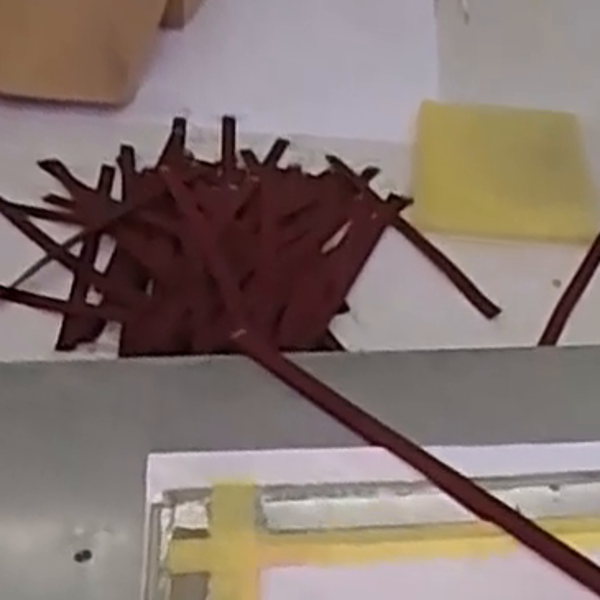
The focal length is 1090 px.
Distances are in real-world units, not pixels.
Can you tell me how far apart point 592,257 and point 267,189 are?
0.345m

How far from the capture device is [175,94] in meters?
1.556

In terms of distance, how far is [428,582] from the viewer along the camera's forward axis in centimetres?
56.4

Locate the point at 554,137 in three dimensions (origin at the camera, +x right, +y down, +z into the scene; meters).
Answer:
(0.289, -0.184, 1.229)

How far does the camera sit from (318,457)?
0.648 metres

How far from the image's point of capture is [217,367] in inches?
28.86

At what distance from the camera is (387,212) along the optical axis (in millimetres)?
1131

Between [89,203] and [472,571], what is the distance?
674 millimetres

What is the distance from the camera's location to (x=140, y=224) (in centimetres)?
105.0

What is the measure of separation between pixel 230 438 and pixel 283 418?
0.130ft

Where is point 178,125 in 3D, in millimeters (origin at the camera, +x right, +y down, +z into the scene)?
(-136, -195, 1260)

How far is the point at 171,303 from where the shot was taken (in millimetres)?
914

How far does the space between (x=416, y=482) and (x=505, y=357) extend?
15.3cm

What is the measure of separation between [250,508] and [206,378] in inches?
5.20

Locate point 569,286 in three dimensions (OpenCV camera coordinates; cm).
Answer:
(26.2, -1.3, 104.5)

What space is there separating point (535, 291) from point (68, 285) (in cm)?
43.7

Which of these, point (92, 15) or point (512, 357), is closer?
point (512, 357)

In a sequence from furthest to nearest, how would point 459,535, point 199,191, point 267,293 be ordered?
point 199,191 → point 267,293 → point 459,535

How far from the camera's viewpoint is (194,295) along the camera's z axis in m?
0.911

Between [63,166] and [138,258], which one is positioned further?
[63,166]

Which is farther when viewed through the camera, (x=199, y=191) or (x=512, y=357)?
(x=199, y=191)

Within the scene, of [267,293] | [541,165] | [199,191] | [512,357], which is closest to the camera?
[512,357]

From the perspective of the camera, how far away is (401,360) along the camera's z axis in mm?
739
